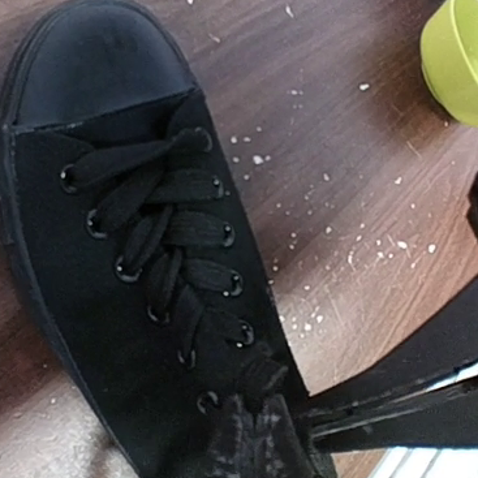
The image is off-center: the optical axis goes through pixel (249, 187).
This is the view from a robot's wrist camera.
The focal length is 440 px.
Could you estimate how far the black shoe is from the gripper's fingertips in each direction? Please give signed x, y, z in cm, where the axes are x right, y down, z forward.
(-3.4, -2.8, 3.5)
